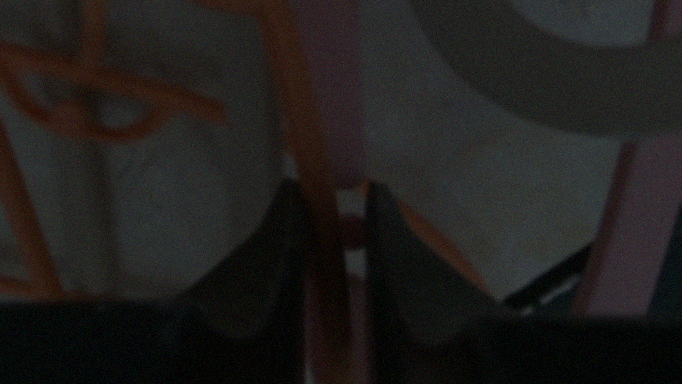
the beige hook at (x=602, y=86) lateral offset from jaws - Right 4.6 centimetres
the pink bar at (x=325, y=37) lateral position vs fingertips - Left 0.4 centimetres
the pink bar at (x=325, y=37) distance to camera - 14.2 centimetres
